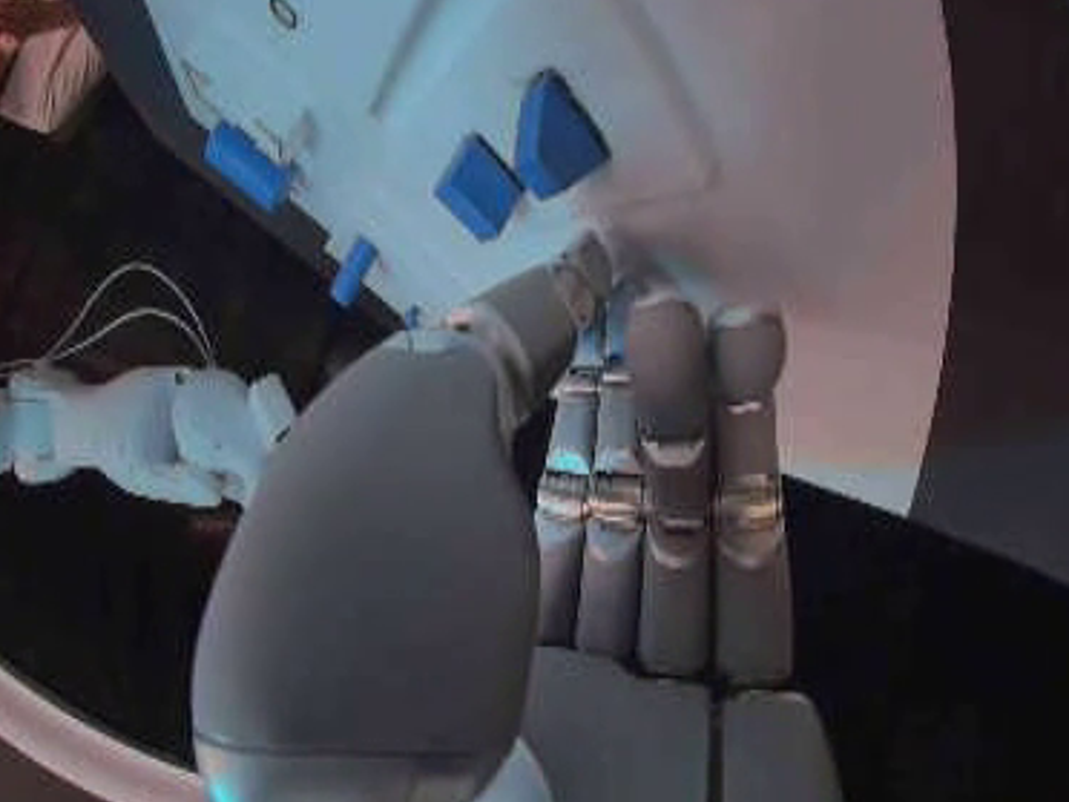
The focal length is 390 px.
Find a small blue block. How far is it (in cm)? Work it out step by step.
Position in the image: (556, 142)
Edge pixels: (523, 99), (577, 180)
Size in the image = sqrt((577 - 523)**2 + (180 - 99)**2) = 97 px
Real size ~ 2.0 cm
Distance = focal length * real size / size in the image = 390 * 2.0 / 97 = 8.0 cm
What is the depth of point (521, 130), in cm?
7.7
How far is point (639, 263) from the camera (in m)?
0.118
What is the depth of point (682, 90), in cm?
6.2
